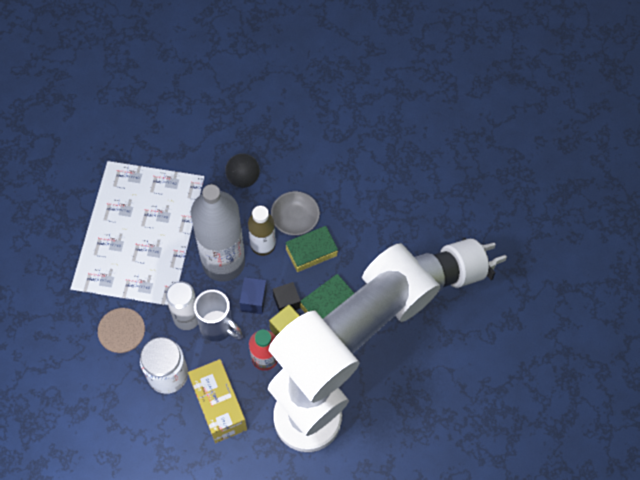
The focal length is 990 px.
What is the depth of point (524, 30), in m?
2.261
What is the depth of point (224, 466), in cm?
184.1
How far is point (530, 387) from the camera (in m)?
1.914
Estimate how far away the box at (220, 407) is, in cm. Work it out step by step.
Actual span ≈ 13.7 cm
Endpoints: (204, 366), (231, 435)
Span in the image = √((231 − 204)² + (435 − 366)²) = 74 px
Distance = focal length × actual span ÷ span in the image = 990 × 13.7 ÷ 74 = 183.3 cm
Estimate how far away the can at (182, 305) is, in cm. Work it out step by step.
Actual span ≈ 4.4 cm
Endpoints: (169, 307), (193, 305)
Span in the image = √((193 − 169)² + (307 − 305)²) = 24 px
Distance = focal length × actual span ÷ span in the image = 990 × 4.4 ÷ 24 = 181.5 cm
